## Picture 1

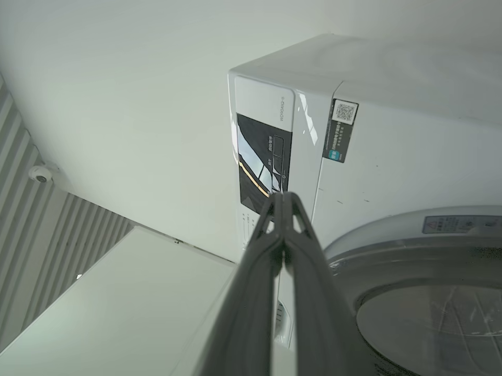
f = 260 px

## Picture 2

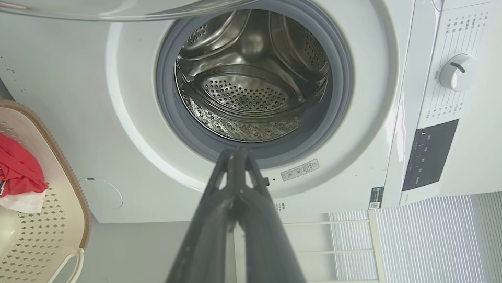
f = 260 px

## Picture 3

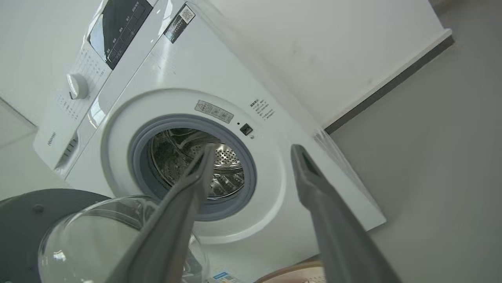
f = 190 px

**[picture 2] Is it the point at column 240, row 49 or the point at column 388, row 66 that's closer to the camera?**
The point at column 388, row 66.

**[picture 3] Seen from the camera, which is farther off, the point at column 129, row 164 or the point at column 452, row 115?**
The point at column 452, row 115 sits farther back.

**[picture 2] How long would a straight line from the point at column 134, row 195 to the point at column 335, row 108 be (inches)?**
Close to 19.1 inches.

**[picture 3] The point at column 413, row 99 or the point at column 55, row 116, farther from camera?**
I'd go with the point at column 413, row 99.

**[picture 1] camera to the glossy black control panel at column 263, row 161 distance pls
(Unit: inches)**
14.1 inches, roughly.

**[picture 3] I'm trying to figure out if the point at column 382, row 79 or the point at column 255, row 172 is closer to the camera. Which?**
The point at column 255, row 172 is the nearer one.

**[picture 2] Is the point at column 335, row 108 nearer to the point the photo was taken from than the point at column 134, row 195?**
yes

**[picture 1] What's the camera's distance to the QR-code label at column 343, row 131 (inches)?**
The depth is 10.6 inches.

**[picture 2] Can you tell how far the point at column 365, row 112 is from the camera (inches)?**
That's 18.5 inches.

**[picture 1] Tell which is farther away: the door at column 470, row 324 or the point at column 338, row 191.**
That would be the door at column 470, row 324.

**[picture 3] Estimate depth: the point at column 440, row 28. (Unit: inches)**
It's about 31.2 inches away.

